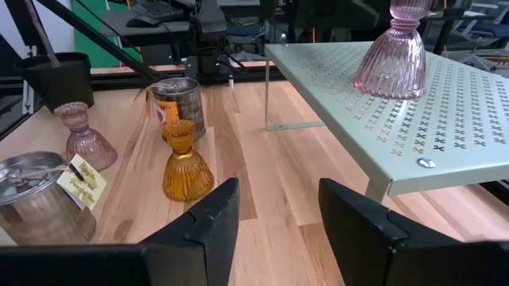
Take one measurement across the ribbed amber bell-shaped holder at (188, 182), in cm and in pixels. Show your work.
Actual size ≈ 10.3 cm
Edge pixels: (188, 120), (188, 200)
Apparent size = 200 - 120 = 80 px
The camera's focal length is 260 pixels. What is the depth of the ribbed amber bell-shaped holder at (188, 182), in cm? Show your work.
Distance = focal length * actual size / apparent size = 260 * 10.3 / 80 = 33.5 cm
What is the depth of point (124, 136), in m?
0.460
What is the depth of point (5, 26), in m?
2.209
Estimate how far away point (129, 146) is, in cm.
43.4
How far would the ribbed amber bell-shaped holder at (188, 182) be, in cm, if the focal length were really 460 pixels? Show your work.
Distance = focal length * actual size / apparent size = 460 * 10.3 / 80 = 59.2 cm
